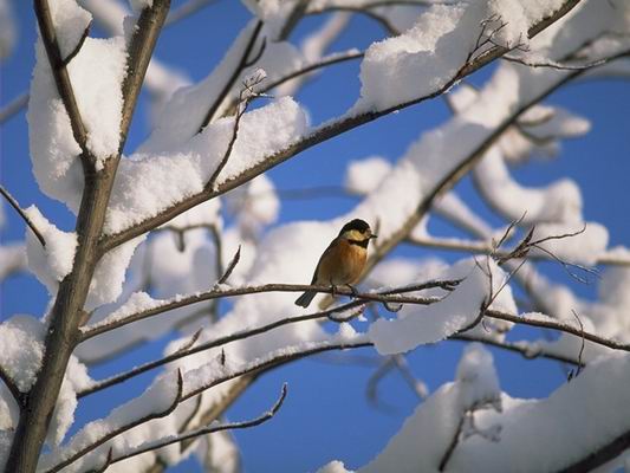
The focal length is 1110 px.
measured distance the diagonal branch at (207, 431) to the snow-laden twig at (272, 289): 0.2 m.
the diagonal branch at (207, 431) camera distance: 1.5 m.
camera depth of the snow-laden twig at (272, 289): 1.5 m.
